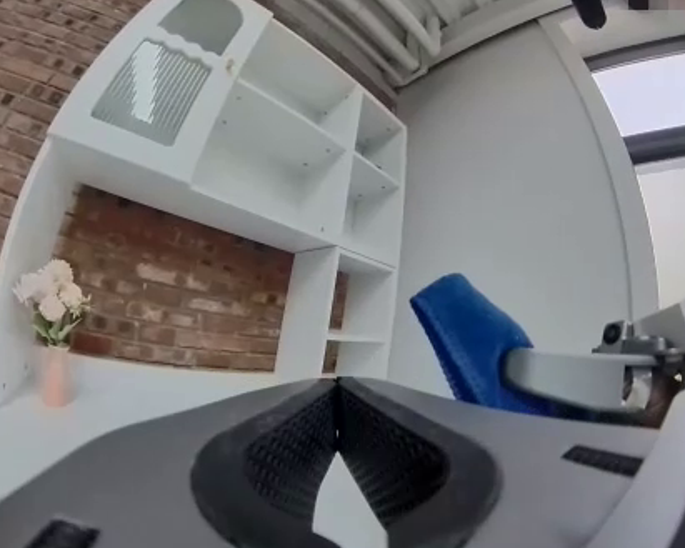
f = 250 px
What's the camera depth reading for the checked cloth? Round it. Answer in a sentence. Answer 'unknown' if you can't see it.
unknown

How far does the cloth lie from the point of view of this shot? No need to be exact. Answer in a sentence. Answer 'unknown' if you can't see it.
The cloth has a depth from the camera of 136 mm.

